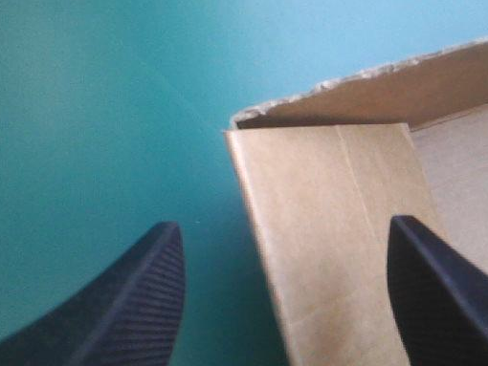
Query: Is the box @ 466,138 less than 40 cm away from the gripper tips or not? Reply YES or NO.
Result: YES.
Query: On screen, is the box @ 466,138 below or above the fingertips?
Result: Above.
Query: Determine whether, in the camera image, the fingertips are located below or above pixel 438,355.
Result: Above.
